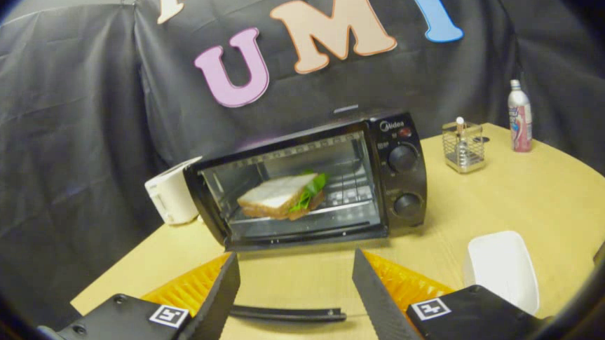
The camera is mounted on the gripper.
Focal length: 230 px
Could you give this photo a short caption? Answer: Sandwich inside a toaster oven
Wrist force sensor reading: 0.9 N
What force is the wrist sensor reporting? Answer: The wrist force sensor reads 0.9 N.
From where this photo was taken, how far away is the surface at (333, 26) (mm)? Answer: About 615 millimeters
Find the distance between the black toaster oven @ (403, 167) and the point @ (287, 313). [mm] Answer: About 230 millimeters
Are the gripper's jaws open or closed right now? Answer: The gripper is open, with a wide gap between its jaws.
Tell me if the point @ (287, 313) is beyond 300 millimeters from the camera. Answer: No
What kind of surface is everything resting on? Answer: A pale yellow tabletop
